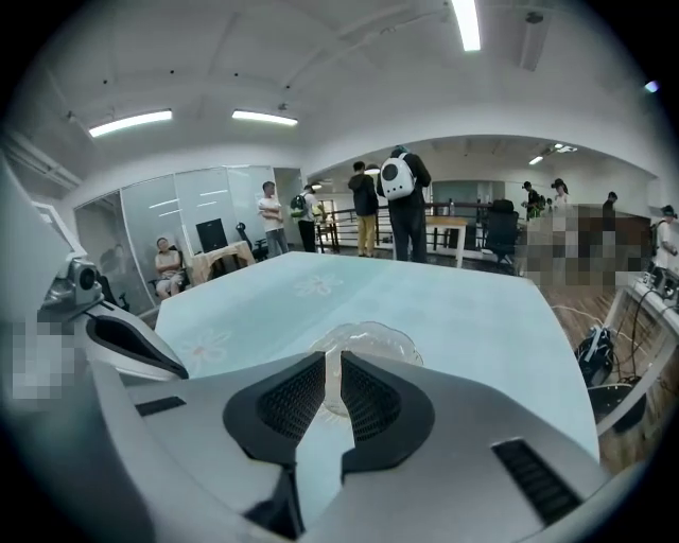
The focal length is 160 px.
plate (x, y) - 370,343
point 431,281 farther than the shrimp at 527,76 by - Not in view.
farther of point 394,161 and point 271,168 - Point 271,168.
